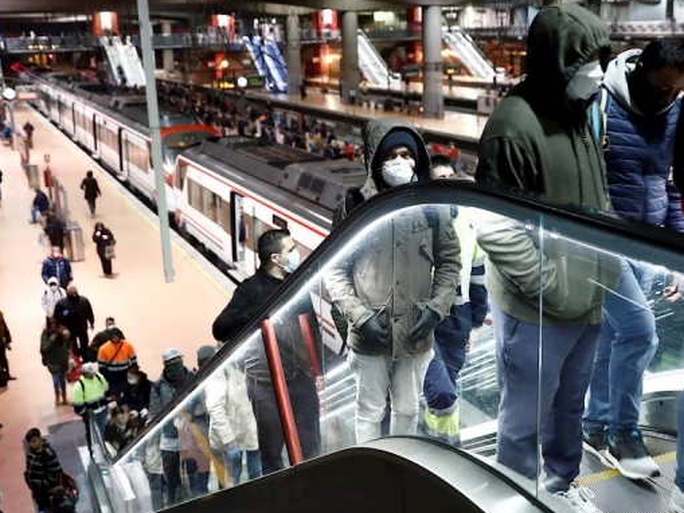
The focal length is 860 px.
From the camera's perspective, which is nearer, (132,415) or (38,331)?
(132,415)

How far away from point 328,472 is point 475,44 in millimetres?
60705

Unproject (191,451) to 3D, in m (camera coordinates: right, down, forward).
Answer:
(-1.10, 1.43, 6.37)

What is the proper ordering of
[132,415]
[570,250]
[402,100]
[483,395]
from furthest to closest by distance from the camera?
1. [402,100]
2. [132,415]
3. [483,395]
4. [570,250]

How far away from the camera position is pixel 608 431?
317 cm

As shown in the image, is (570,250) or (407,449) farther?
(407,449)

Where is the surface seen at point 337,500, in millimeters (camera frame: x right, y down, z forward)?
(-17, 1125, 3976)

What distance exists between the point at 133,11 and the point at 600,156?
54.5 m

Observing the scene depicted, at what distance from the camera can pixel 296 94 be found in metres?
59.1

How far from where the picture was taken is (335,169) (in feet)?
47.8

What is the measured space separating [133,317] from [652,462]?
13.3 meters

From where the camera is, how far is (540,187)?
3.36 metres

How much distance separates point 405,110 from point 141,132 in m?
22.2

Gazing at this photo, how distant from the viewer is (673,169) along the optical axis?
3857 millimetres

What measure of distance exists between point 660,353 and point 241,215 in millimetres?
14139

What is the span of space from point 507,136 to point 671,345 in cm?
114

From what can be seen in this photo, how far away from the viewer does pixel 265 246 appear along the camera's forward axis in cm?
594

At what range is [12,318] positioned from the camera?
52.6 feet

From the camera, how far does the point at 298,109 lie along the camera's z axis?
46.6 meters

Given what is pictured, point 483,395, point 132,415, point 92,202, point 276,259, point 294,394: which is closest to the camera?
point 483,395

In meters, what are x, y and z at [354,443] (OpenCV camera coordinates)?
(0.06, 0.89, 4.11)

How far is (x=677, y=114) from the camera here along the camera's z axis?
430 cm
